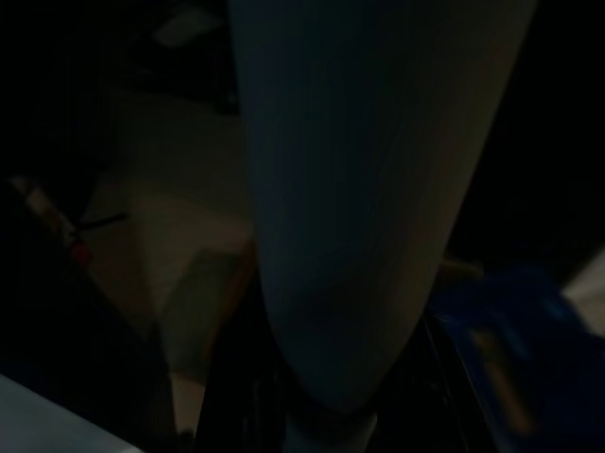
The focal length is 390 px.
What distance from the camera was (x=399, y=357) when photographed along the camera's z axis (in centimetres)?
6.6

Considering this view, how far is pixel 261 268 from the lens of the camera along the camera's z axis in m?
0.06

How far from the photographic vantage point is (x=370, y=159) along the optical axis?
5.2 cm

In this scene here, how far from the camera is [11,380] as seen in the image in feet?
1.06

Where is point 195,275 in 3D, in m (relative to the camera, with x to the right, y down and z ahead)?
(-0.252, 0.116, 0.869)

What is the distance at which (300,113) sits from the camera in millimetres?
51

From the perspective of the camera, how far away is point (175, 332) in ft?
2.59

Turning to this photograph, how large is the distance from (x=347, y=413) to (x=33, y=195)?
2.945 ft

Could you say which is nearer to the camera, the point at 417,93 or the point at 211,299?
the point at 417,93

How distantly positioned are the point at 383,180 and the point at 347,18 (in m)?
0.02

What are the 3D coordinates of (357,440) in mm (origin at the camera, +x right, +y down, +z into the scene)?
(11, 46, 80)

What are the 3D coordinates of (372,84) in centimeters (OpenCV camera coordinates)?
(0.8, -1.7, 4.7)

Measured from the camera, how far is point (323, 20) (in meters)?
0.04

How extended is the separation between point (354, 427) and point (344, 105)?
0.06 metres

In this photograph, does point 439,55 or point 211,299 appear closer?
point 439,55

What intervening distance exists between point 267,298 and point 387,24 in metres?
0.04

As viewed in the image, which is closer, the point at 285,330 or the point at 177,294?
the point at 285,330

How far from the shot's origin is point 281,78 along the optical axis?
1.99 inches

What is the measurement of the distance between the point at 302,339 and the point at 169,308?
2.718 ft

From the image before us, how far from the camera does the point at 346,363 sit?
0.06m
